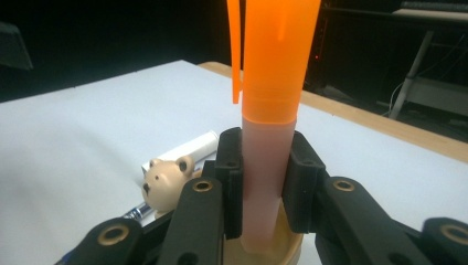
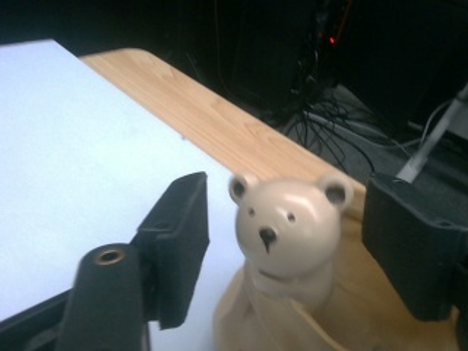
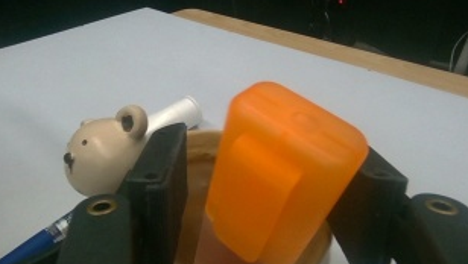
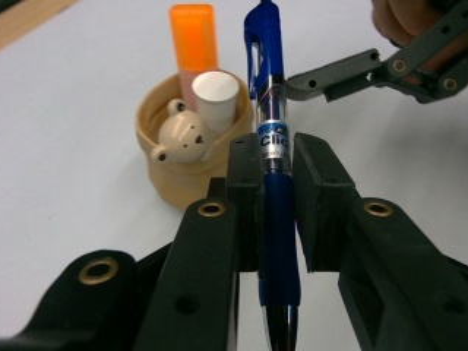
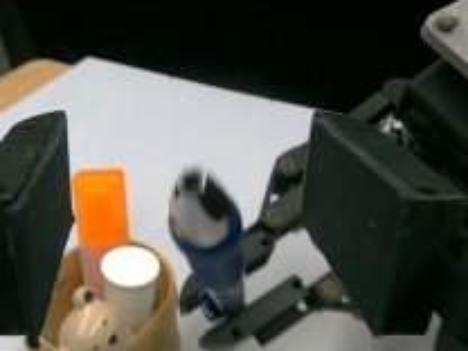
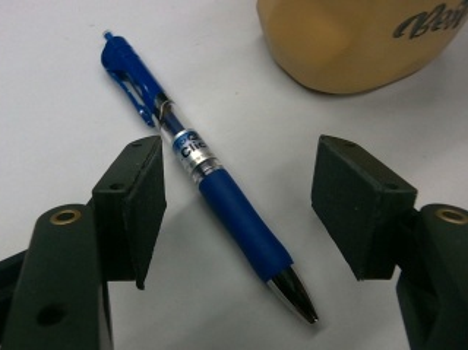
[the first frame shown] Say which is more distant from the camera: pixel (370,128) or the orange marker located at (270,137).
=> pixel (370,128)
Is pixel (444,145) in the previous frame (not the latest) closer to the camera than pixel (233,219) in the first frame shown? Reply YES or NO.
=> NO
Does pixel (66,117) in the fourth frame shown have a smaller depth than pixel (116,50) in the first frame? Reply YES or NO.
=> YES
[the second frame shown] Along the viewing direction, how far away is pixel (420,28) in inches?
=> 49.7
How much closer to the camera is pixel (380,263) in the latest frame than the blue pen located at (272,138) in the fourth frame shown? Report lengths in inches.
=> 0.9
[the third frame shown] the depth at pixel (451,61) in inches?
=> 60.4
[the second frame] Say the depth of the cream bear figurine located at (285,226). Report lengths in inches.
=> 2.5
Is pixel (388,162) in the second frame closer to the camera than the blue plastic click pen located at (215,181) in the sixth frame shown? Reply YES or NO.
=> NO
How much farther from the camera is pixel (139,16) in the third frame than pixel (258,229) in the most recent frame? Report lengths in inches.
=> 17.1
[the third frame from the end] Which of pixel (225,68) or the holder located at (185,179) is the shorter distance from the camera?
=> holder located at (185,179)
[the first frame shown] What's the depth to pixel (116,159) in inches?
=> 11.0
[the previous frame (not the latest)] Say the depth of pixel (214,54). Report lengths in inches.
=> 43.5
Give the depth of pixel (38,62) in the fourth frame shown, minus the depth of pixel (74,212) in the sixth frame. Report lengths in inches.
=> 11.4
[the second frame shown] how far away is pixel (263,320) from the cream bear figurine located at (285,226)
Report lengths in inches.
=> 1.2
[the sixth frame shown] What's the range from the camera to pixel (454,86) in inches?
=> 5.4
